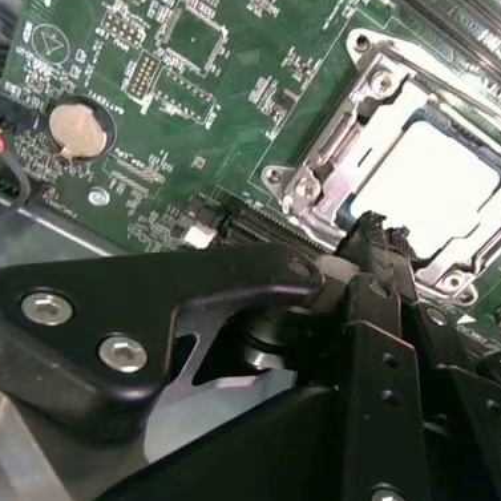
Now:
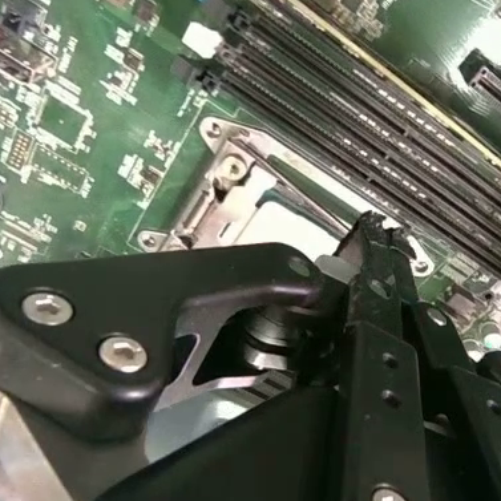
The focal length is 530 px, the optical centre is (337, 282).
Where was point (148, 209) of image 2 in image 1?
[275, 140]
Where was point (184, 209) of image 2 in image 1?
[318, 137]
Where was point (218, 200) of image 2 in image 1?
[360, 123]
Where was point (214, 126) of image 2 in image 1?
[360, 40]
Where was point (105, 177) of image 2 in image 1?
[233, 104]
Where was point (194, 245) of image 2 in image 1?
[327, 177]
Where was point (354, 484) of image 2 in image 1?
on the gripper
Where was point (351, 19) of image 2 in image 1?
out of view
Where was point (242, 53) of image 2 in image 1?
out of view
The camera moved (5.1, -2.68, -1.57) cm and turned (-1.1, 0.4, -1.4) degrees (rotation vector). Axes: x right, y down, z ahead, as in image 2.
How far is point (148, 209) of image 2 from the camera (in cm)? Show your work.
In image 1: (275, 140)
Lens distortion: small
Corrected for the turn = (275, 140) rotated by (1.1, -0.4, 1.4) degrees = (275, 127)
Parallax in x = 275 - 148 = 127 px
Pixels from centre = 275 - 337 = -62 px
Depth = (focal length · move right - pixels from centre · move ahead) / parallax = (530 · 5.1 - (-62) · (-1.57)) / 127 = (2703 - 97.34) / 127 = 2605.66 / 127 = 20.5 cm
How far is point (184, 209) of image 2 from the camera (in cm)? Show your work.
In image 1: (318, 137)
Lens distortion: small
Corrected for the turn = (318, 137) rotated by (1.1, -0.4, 1.4) degrees = (318, 125)
Parallax in x = 318 - 184 = 134 px
Pixels from centre = 318 - 337 = -19 px
Depth = (focal length · move right - pixels from centre · move ahead) / parallax = (530 · 5.1 - (-19) · (-1.57)) / 134 = (2703 - 29.83) / 134 = 2673.17 / 134 = 19.9 cm
